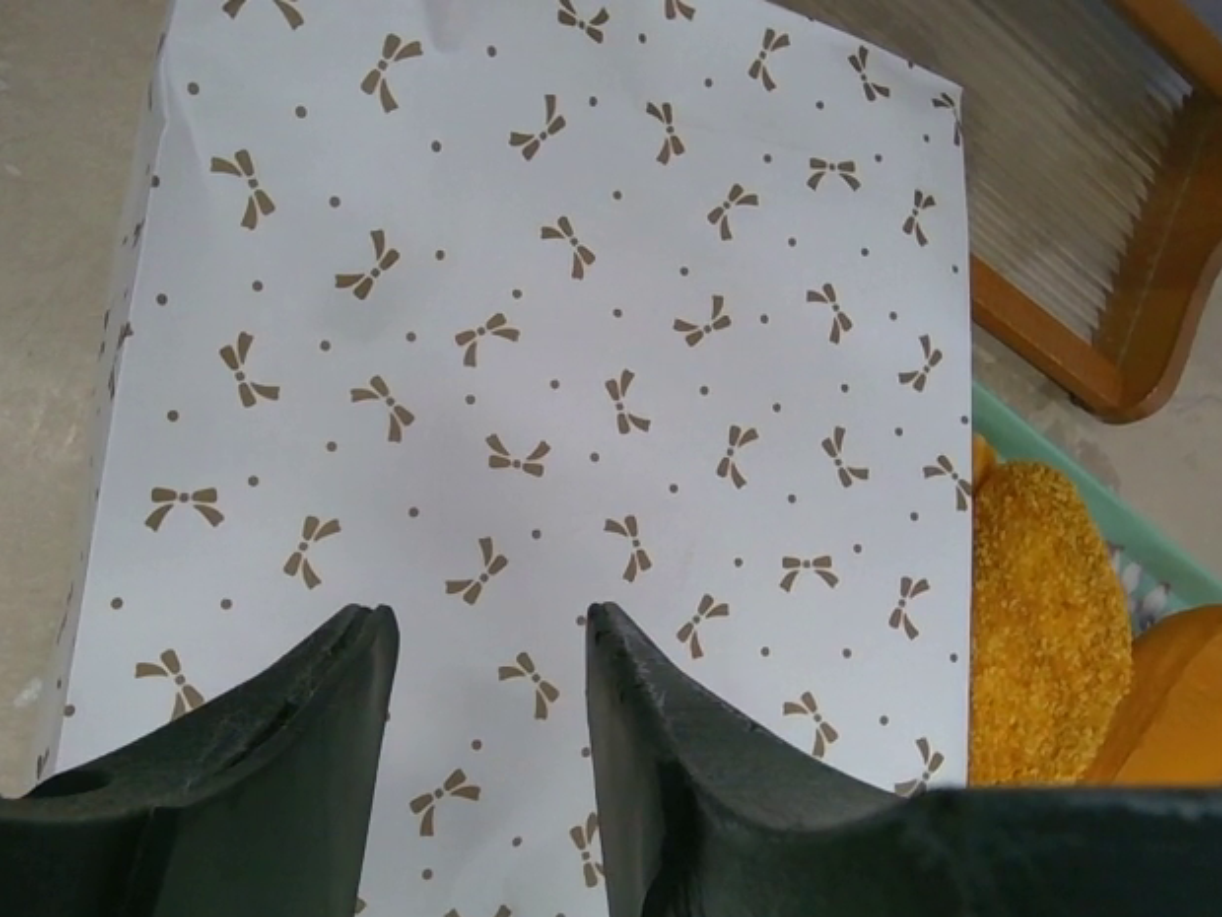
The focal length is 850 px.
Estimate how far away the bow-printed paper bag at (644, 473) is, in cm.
23.2
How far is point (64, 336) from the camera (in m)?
0.26
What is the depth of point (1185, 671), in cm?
35.3
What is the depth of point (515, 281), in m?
0.23
